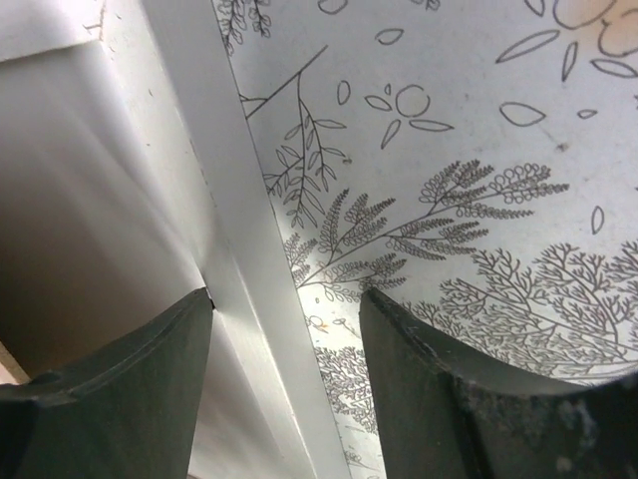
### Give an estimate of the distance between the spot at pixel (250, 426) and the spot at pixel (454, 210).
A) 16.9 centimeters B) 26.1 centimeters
A) 16.9 centimeters

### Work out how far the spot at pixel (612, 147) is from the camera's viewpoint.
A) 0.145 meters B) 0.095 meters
B) 0.095 meters

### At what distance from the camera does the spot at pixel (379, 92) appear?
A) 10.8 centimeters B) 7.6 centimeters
A) 10.8 centimeters

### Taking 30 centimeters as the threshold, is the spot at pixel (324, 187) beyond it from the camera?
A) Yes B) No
B) No

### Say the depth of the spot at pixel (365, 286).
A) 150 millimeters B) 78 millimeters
A) 150 millimeters

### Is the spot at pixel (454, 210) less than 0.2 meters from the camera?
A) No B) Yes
B) Yes

